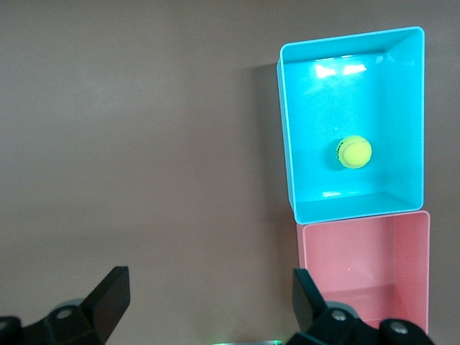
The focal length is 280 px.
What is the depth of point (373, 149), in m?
0.60
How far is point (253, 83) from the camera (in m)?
0.57
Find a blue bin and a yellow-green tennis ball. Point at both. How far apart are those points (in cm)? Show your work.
Blue bin: at (355, 84), depth ~ 57.0 cm
Yellow-green tennis ball: at (353, 149), depth ~ 54.0 cm
Offset in the image plane ~ 13.7 cm
Depth offset = 57.0 - 54.0 = 3.0 cm
Straight-line distance = sqrt(offset in the image plane**2 + depth offset**2) = sqrt(13.7**2 + 3.0**2) = 14.0 cm
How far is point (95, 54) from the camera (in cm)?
55.7
